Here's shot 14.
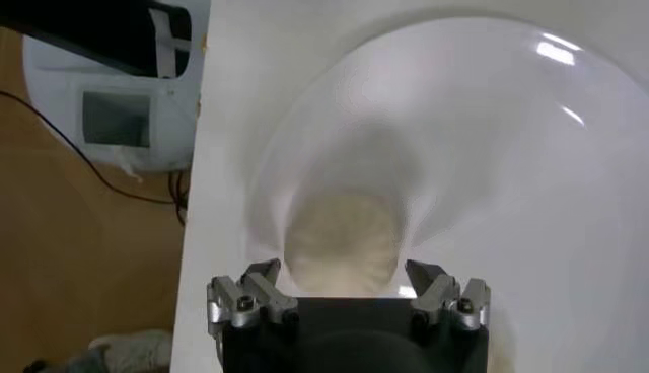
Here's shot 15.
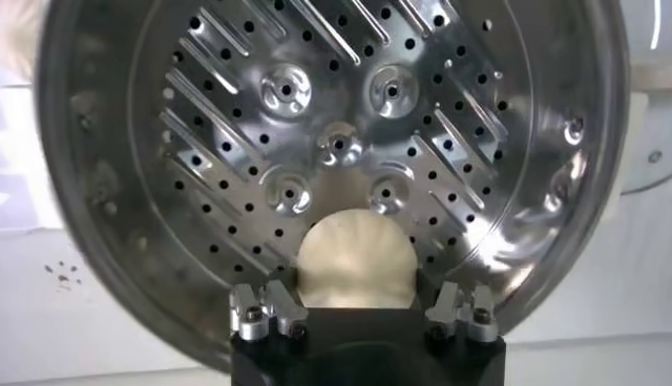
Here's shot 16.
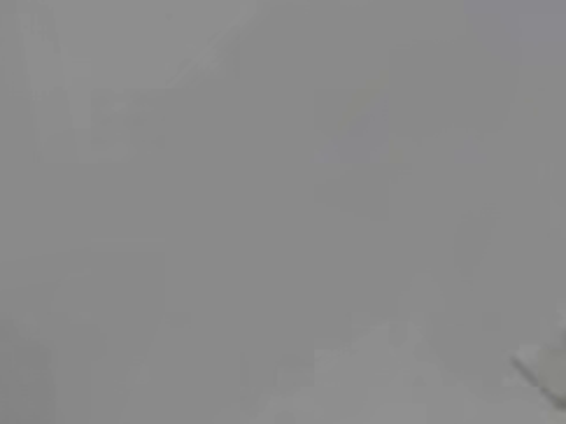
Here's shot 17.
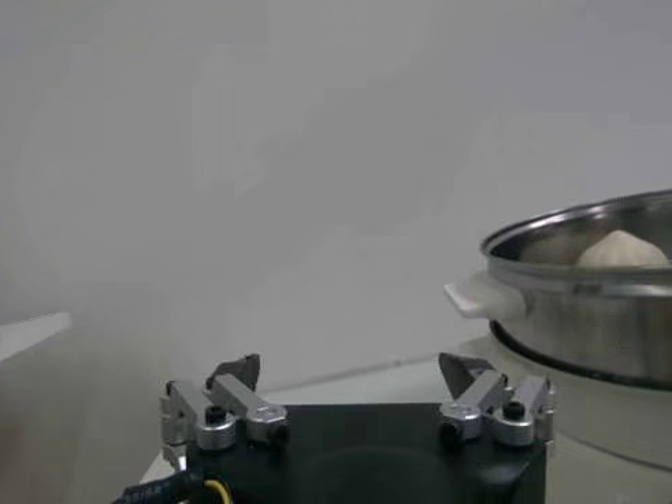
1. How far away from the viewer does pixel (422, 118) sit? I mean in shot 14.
252 mm.
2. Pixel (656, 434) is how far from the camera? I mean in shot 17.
260 mm.
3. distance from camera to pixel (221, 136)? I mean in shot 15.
243 mm.
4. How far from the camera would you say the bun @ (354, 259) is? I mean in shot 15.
240 mm.
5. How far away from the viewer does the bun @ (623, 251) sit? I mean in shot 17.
409 mm.
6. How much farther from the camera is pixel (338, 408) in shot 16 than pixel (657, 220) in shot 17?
225 mm.
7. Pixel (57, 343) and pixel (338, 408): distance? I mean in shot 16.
261 mm.
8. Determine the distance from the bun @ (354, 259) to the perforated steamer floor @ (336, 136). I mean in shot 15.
87 mm.
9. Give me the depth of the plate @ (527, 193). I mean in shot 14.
250 mm.
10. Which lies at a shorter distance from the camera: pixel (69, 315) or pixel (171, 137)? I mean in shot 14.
Pixel (171, 137).
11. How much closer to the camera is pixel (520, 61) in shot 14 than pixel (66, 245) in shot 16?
434 mm.
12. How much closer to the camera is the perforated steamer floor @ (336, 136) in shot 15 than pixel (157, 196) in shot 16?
424 mm.
